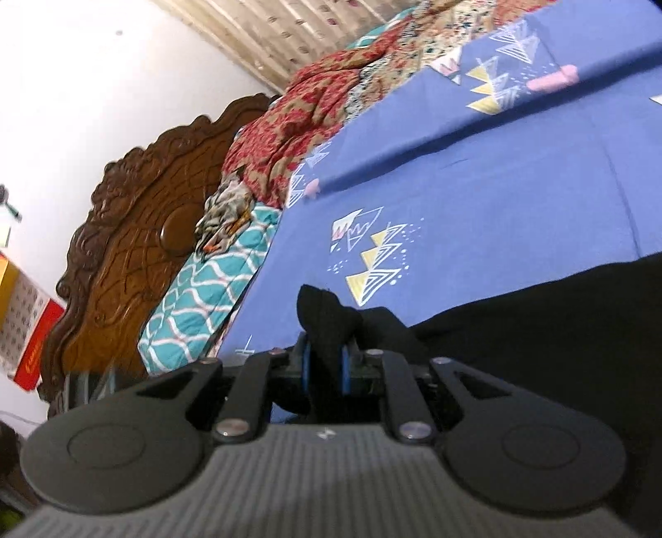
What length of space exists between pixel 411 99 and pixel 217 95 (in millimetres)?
1142

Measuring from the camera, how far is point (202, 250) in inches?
34.73

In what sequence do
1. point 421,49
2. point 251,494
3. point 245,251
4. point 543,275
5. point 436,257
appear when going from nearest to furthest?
1. point 251,494
2. point 543,275
3. point 436,257
4. point 421,49
5. point 245,251

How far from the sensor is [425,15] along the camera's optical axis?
64.1cm

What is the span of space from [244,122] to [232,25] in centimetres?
51.3

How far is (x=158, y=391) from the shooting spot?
6.8 cm

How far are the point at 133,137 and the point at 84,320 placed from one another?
756mm

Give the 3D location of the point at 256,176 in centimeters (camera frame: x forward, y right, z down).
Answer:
(90.3, -22.7, -29.0)

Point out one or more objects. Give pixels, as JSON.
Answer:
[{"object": "black pants", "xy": [327, 319]}]

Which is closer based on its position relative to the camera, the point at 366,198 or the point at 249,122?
the point at 366,198

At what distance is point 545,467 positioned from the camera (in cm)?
3.9

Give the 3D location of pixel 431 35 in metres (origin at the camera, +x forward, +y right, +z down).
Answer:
(0.517, 0.228, -0.529)

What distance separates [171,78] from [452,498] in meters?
1.570

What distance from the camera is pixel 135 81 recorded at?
0.966 m

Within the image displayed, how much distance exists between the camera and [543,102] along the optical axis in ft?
0.966

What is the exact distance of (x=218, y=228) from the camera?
2.854 feet

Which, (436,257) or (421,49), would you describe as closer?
(436,257)

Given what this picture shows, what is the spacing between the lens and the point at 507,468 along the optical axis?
0.137 feet
